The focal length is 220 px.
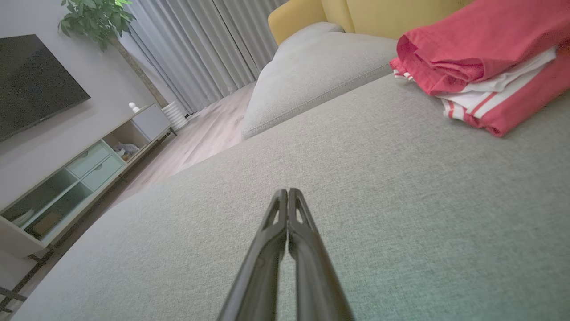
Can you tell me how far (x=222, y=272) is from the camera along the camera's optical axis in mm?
196

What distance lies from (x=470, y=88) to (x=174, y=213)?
1.237ft

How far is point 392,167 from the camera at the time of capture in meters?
0.19

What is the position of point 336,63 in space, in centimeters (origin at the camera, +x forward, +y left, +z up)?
(63.0, -14.7, 33.3)

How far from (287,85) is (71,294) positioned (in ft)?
2.18

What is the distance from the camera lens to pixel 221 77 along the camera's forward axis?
3.46 meters

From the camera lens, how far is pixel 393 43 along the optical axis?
1.926 feet

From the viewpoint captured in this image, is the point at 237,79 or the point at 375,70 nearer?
the point at 375,70

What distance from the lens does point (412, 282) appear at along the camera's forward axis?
4.99 inches

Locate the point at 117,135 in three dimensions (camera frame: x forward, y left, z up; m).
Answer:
(2.459, 1.924, 0.484)

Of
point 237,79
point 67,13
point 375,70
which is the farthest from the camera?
point 237,79

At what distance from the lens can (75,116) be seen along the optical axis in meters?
2.10

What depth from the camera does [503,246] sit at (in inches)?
4.67

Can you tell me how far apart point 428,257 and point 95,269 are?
0.42 meters

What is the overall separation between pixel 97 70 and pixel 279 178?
132.90 inches

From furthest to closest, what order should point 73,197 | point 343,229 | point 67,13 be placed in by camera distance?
point 67,13 → point 73,197 → point 343,229

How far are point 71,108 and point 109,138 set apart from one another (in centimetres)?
41.5

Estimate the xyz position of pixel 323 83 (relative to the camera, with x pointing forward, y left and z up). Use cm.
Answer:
(58.4, -10.1, 25.3)

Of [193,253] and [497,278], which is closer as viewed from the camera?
[497,278]

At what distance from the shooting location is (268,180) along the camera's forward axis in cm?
26.4

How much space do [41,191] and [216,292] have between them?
2.23 m

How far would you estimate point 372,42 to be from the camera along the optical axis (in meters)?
0.65

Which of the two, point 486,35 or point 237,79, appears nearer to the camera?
point 486,35
